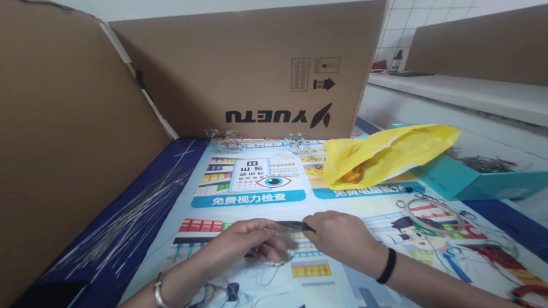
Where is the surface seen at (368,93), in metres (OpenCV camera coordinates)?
(0.462, -0.397, 0.873)

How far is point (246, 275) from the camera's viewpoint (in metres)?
0.27

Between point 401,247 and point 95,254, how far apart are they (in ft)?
1.66

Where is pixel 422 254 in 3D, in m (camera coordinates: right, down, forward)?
(0.230, 0.207, 0.283)

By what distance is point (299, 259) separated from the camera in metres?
0.29

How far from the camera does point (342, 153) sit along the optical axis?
1.598 ft

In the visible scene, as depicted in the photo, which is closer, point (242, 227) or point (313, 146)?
point (242, 227)

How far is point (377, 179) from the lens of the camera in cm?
38.3

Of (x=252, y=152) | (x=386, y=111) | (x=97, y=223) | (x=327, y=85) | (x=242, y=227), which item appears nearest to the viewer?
(x=242, y=227)

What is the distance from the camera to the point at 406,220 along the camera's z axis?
0.34 meters

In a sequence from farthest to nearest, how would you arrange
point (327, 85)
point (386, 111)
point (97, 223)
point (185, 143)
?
point (386, 111)
point (185, 143)
point (327, 85)
point (97, 223)

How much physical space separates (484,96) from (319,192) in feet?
1.68

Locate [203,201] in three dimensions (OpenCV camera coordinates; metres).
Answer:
(-0.157, 0.139, 0.407)

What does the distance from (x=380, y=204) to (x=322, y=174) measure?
147mm

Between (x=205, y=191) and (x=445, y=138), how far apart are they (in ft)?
1.76

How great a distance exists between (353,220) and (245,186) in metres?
0.26

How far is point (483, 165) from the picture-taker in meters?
0.36

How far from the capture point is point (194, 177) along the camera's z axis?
1.586 feet

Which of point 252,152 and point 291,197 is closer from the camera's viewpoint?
point 291,197

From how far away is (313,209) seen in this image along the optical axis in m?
0.38

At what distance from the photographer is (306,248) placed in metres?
0.30

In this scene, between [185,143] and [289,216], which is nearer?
[289,216]

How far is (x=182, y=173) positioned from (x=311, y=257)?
410 mm
